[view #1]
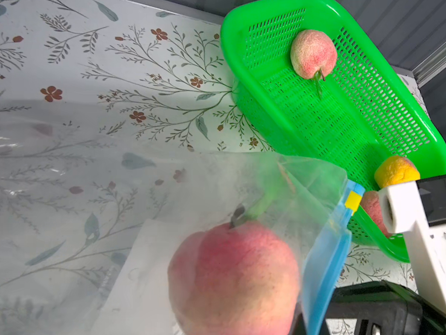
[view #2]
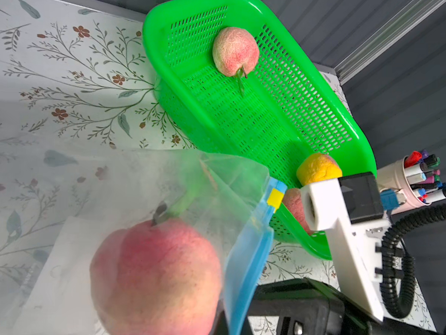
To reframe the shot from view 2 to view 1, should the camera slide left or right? Left
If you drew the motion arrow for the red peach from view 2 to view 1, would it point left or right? Right
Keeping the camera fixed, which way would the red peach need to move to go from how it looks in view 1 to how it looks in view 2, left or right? Left
